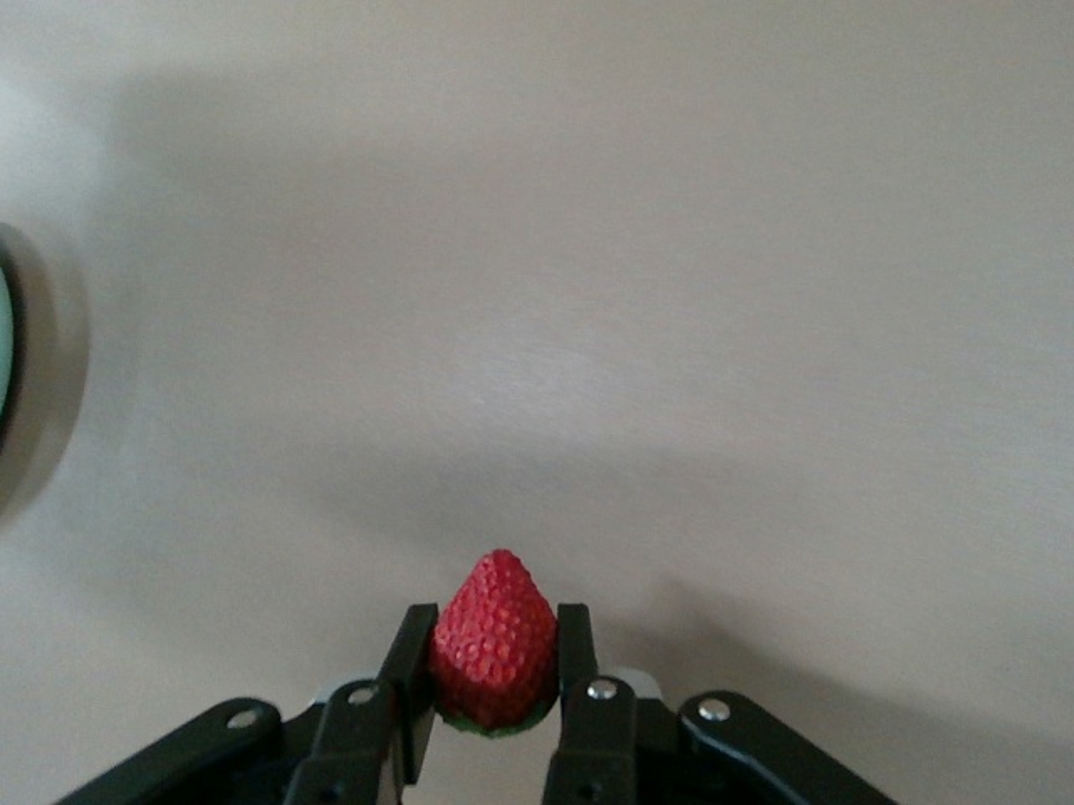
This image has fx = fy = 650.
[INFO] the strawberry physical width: 1 inch
